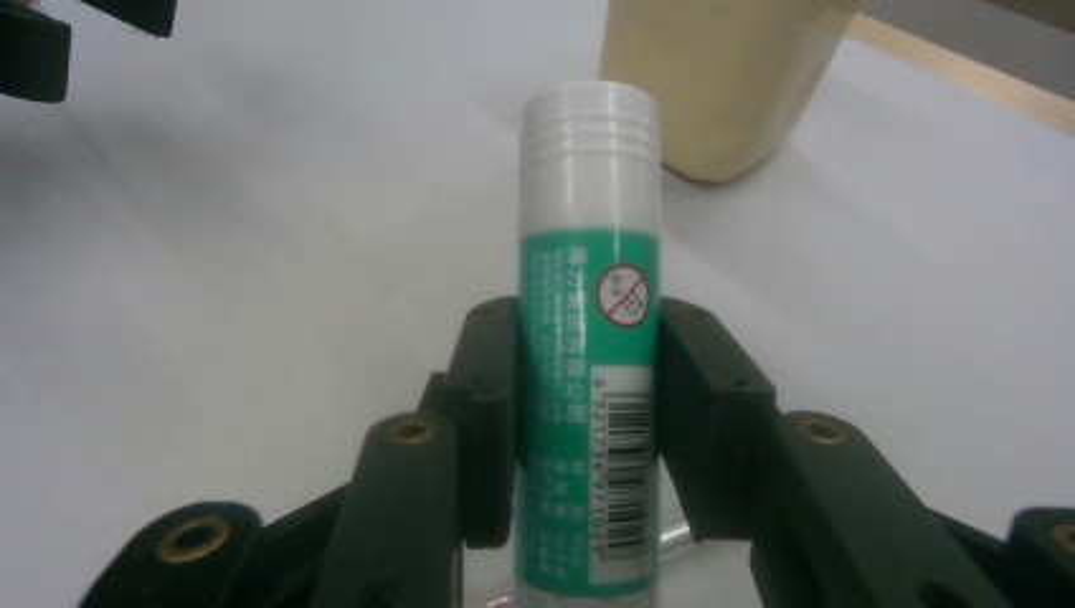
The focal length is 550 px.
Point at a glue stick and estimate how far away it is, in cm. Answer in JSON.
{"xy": [586, 540], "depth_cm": 7.6}
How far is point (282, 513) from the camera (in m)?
0.160
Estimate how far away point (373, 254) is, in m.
0.222
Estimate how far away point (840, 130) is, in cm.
29.8
